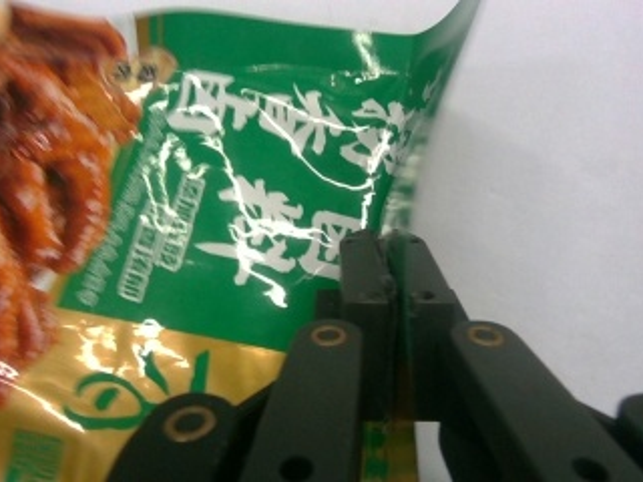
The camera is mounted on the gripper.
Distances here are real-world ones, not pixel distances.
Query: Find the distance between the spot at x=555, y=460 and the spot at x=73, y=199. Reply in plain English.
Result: Close to 13.1 cm.
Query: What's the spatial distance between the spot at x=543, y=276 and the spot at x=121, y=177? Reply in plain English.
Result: roughly 12.7 cm
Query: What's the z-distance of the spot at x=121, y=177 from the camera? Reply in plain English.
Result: 12.8 cm from the camera.
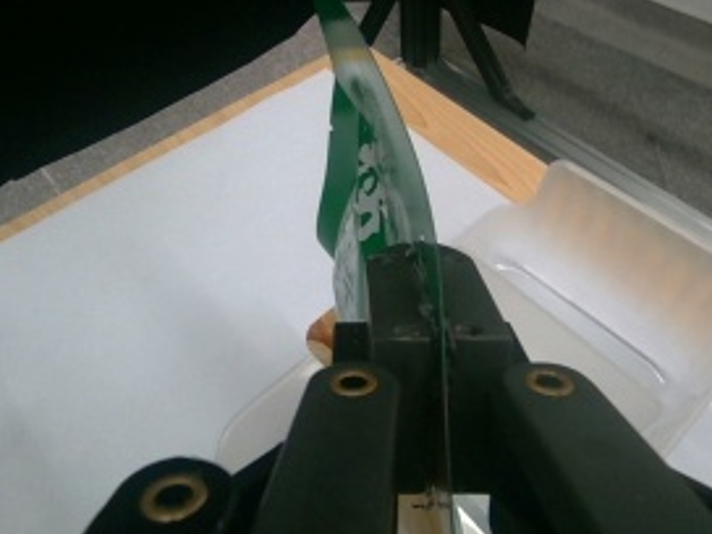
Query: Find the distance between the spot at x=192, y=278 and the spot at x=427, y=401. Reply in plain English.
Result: Close to 33.4 cm.
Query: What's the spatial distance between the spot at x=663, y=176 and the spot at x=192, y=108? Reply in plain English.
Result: roughly 111.5 cm
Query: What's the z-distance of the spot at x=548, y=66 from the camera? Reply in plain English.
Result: 151.9 cm from the camera.
